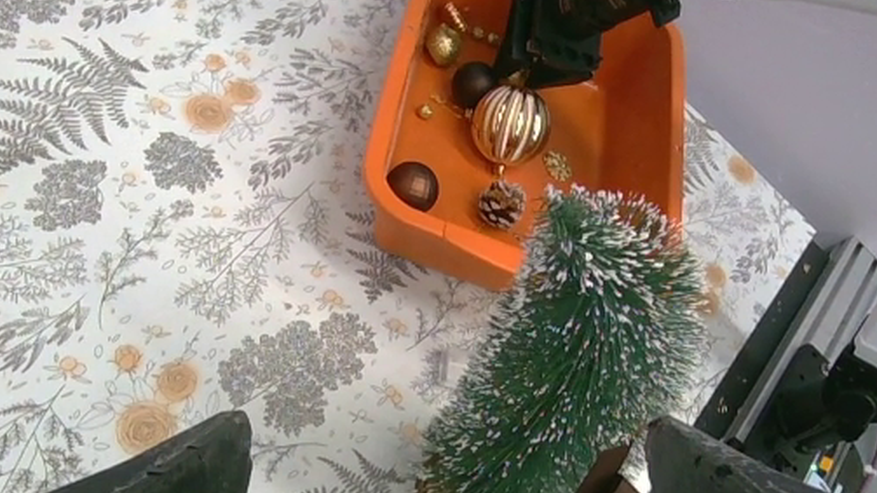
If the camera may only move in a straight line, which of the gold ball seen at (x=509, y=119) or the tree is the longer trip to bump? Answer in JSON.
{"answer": "the gold ball"}
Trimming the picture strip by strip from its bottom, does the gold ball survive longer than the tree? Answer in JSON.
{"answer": "yes"}
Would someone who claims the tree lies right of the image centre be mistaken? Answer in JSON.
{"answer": "no"}
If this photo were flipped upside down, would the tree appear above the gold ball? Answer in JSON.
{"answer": "yes"}
